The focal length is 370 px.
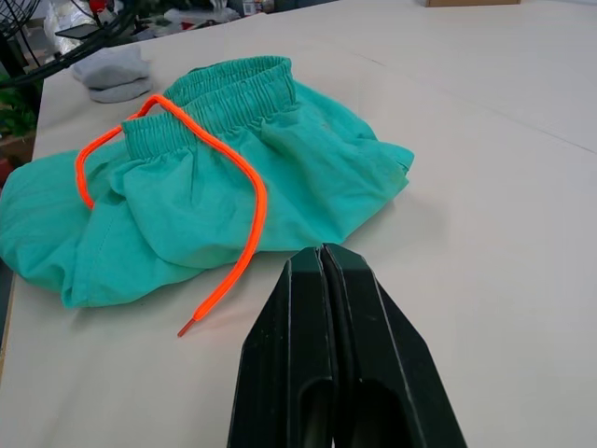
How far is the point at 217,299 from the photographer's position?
0.588 feet

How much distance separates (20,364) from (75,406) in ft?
0.148

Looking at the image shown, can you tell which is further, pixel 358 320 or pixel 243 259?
pixel 243 259

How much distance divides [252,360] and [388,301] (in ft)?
0.091

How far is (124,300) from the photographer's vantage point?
177mm

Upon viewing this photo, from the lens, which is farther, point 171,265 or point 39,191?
point 39,191

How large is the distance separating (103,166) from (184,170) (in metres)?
0.085

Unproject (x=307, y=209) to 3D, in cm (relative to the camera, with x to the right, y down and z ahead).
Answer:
(0.3, -0.5, 20.3)

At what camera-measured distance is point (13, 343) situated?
0.183 meters

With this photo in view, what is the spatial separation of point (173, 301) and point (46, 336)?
6.6 centimetres

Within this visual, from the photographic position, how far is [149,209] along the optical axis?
0.185 meters

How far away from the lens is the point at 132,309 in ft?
0.615

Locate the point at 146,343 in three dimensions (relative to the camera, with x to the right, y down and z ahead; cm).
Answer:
(-7.4, 5.9, 17.2)

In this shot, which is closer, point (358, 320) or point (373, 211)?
point (358, 320)

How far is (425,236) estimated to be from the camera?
0.675 ft

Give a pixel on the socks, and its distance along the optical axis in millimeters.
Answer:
(115, 70), 449 millimeters

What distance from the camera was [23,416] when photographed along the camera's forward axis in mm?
155

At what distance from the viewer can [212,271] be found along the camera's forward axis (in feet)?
0.670
